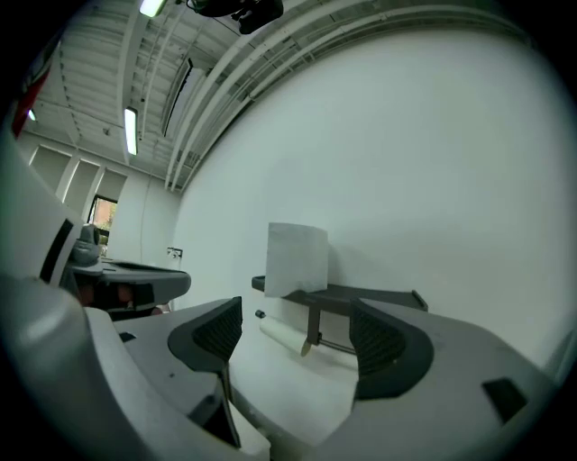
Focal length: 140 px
From where this photo was taken, how far away is the spot at [176, 195] in metres? Just the number.
Answer: 3.138
What depth would a depth sensor at the camera report for the pale bar at [281, 335] in metres? Just the number.
Answer: 0.221
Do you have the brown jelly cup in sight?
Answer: no
Is the spot at [194, 239] more distant from the camera than 2.1 meters?
Answer: no
